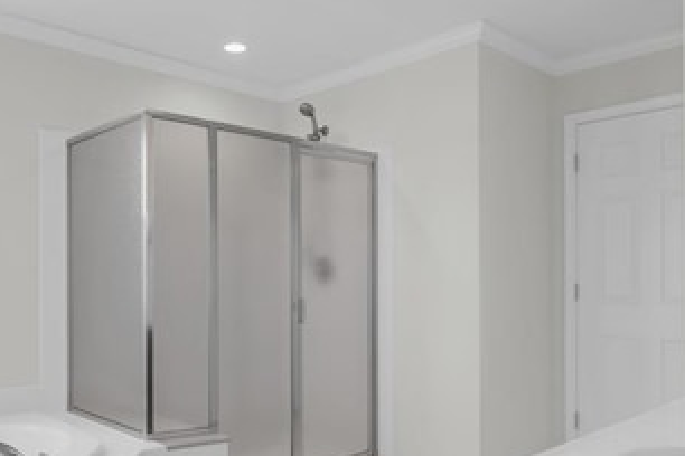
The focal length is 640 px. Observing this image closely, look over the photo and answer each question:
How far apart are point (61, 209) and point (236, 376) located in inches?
49.7

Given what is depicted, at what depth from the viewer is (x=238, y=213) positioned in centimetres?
321

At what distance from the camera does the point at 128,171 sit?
9.65ft

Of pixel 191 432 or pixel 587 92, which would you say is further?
pixel 587 92

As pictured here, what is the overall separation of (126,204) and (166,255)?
318 mm

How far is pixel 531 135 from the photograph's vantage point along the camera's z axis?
3903 millimetres

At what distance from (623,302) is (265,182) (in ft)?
6.90

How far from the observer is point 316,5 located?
318 cm

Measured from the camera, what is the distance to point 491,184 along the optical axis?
11.7 ft

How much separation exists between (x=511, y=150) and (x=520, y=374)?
1255 mm

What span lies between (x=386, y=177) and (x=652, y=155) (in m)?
1.43

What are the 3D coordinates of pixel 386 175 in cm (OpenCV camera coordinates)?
(24, -30, 392)

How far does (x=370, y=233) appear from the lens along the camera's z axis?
3.93m

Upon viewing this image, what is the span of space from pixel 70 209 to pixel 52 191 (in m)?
0.13

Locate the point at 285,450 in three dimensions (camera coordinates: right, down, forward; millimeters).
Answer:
(-311, 1184, 3304)

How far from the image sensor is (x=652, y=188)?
3.70 meters

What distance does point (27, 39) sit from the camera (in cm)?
319

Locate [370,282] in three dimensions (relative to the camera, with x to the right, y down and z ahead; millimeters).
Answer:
(154, 341, 3913)

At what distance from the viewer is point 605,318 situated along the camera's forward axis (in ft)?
12.5

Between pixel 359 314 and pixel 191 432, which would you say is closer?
pixel 191 432
